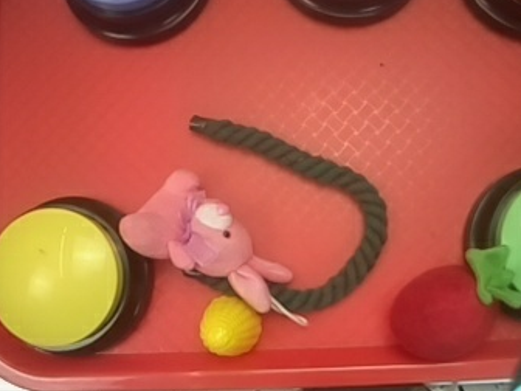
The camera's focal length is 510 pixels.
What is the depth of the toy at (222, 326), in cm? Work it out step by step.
True size ≈ 3.1 cm
Endpoints: (200, 326), (261, 326)
Size in the image = 261 − 200 = 61 px
Distance from the camera = focal length × true size / size in the image = 510 × 3.1 / 61 = 25.9 cm
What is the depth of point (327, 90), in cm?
28.9
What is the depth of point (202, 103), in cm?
28.8
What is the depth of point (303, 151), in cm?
28.4
